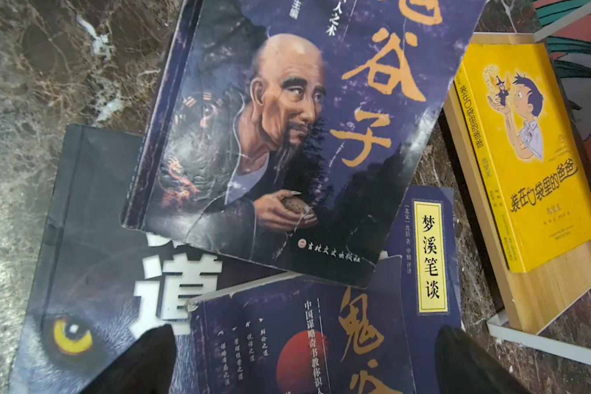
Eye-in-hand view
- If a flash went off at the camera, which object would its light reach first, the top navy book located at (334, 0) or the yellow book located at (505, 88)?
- the top navy book
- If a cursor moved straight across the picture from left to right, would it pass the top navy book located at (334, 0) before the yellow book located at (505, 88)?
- yes
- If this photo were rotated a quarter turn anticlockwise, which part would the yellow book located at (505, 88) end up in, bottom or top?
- top
